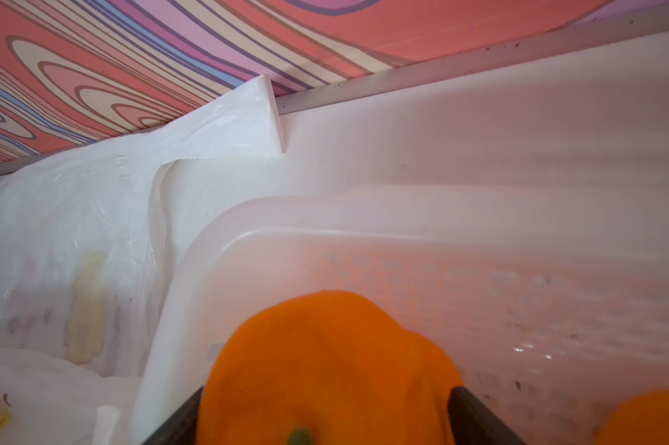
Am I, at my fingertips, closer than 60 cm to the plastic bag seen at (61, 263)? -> Yes
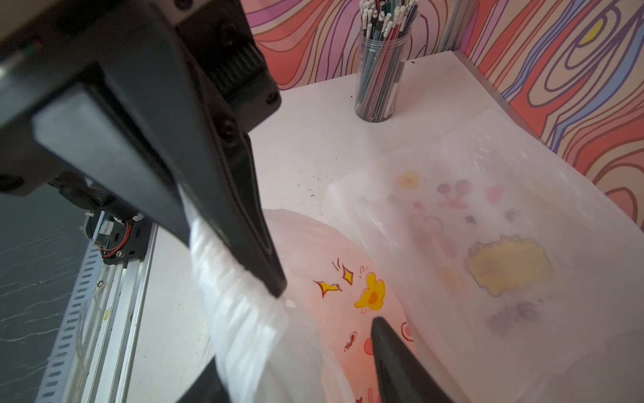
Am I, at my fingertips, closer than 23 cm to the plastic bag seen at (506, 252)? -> No
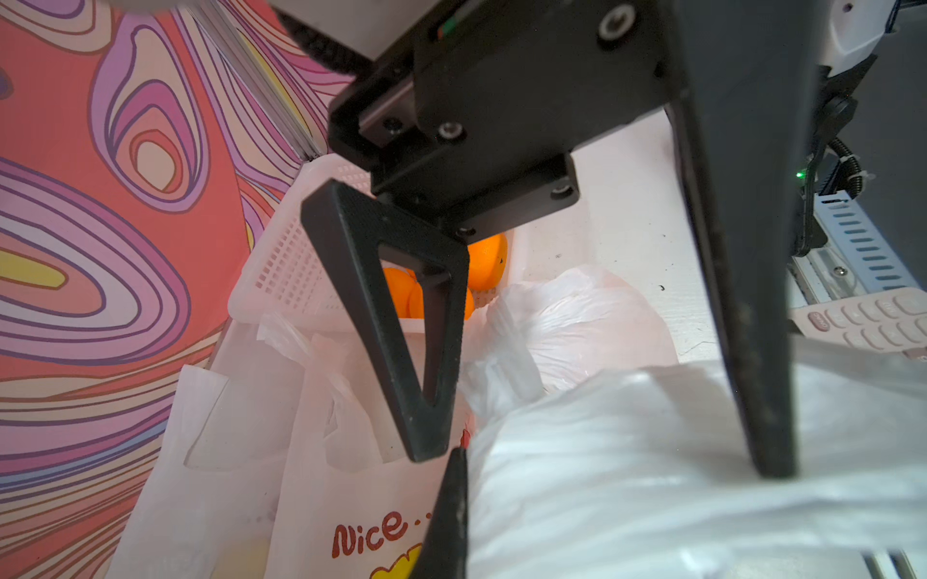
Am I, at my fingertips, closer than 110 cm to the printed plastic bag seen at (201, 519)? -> Yes
